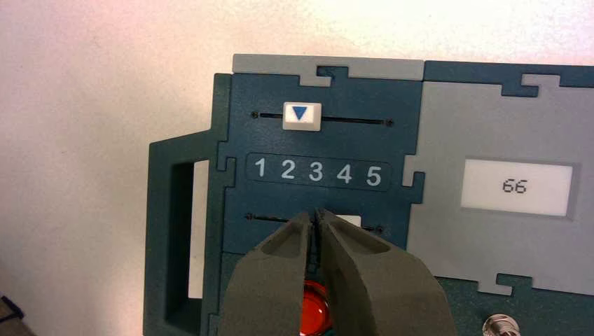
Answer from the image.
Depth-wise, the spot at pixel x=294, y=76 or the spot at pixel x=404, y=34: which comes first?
The spot at pixel x=294, y=76
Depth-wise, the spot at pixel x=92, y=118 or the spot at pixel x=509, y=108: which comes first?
The spot at pixel x=509, y=108
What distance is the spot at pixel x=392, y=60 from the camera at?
Around 15.2cm
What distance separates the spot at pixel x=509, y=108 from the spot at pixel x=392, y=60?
Around 6.2cm
